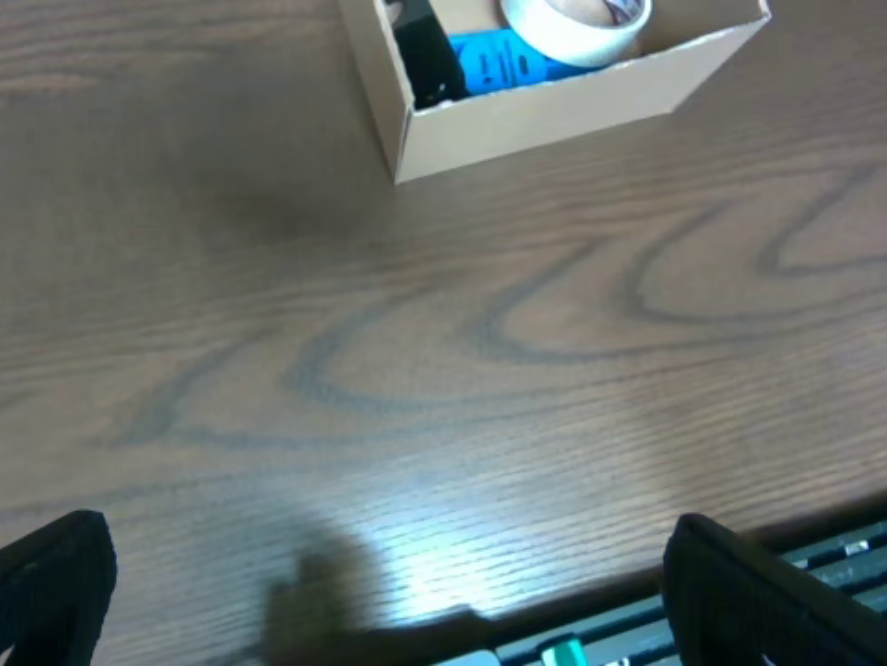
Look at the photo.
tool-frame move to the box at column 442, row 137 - 3.1 centimetres right; 2.6 centimetres up; 25.4 centimetres forward
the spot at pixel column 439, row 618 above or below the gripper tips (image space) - below
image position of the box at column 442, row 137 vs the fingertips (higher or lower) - higher
